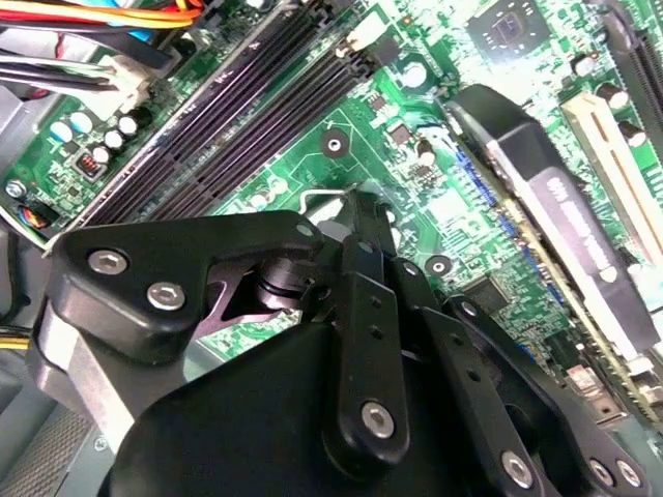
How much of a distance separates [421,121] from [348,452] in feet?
0.42

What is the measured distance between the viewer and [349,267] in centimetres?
11.1

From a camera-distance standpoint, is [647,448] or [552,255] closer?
[552,255]

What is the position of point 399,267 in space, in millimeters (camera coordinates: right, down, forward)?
(22, 7, 130)

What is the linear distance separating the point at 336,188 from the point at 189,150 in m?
0.06

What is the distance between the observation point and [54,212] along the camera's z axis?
182 millimetres

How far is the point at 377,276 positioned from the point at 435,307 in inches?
0.76

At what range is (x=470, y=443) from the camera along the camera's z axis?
7.0 centimetres

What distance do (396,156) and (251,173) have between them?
0.06 metres

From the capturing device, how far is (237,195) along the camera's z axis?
6.95 inches

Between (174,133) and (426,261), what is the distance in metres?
0.12

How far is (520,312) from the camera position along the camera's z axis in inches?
8.04

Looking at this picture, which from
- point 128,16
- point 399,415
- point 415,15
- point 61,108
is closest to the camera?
point 399,415

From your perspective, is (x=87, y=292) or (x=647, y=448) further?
(x=647, y=448)

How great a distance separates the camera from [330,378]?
73 millimetres

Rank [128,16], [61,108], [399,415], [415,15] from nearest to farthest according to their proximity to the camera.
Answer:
[399,415] → [128,16] → [415,15] → [61,108]

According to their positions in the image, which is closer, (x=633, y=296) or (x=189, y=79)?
(x=633, y=296)

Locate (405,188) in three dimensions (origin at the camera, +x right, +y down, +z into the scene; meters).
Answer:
(0.031, -0.024, 0.172)

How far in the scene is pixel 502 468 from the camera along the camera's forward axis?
6.5 cm

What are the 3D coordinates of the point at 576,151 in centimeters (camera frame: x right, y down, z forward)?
(9.7, -3.7, 16.0)

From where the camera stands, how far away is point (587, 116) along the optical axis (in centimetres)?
14.0

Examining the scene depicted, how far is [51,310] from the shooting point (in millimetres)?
72

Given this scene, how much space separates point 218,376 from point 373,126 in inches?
4.69
